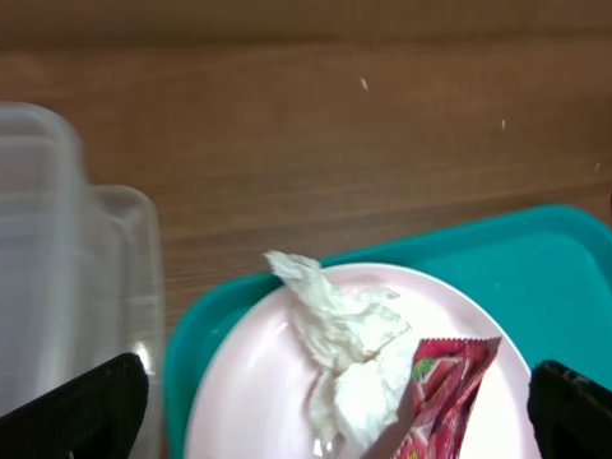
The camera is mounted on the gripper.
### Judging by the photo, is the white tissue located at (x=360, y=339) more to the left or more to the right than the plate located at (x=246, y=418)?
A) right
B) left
A

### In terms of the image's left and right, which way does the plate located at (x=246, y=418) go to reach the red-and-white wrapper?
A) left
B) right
B

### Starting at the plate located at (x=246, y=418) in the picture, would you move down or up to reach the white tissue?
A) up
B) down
A

